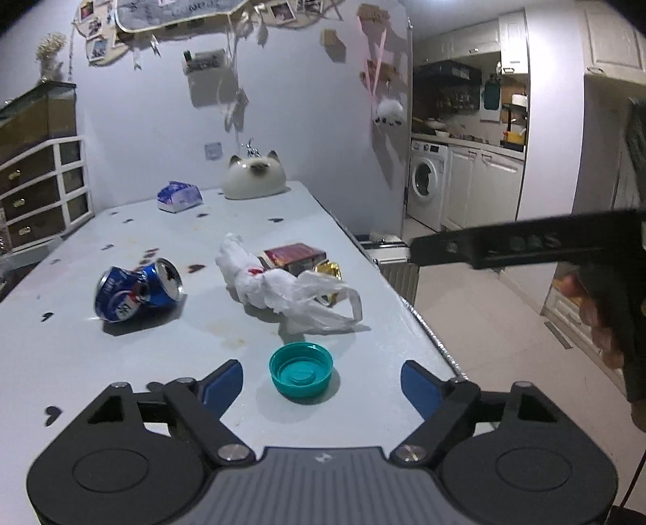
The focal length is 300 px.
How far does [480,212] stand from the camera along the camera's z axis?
2005mm

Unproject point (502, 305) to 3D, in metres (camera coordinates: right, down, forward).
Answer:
(1.112, 0.065, 1.623)

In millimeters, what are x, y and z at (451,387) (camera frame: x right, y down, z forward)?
(47, 34, 99)

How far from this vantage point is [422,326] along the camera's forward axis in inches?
11.46

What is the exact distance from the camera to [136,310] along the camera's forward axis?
0.932ft

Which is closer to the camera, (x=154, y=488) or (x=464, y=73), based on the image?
(x=154, y=488)

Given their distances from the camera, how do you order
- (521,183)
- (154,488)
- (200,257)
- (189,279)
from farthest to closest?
(521,183), (200,257), (189,279), (154,488)

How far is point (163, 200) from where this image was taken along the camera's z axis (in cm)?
68.0

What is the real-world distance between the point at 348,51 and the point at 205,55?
0.449 m

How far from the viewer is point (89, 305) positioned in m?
0.324

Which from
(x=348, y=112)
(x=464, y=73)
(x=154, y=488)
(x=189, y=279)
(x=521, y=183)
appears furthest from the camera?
(x=464, y=73)

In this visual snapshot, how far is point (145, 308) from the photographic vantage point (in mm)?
291

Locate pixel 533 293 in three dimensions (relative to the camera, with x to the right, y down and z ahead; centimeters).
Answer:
(133.8, -0.8, 157.7)

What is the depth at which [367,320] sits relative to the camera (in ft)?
0.986

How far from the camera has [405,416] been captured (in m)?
0.201

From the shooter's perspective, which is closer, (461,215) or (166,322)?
(166,322)

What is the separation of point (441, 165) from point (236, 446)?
2775 mm

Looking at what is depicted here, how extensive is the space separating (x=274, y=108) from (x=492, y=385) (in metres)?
1.350

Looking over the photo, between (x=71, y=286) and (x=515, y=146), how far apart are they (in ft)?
7.399

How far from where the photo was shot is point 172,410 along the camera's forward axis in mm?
80

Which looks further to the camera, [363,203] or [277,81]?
[363,203]

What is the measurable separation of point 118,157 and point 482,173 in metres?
2.219

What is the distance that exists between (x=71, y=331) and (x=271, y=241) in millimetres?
338
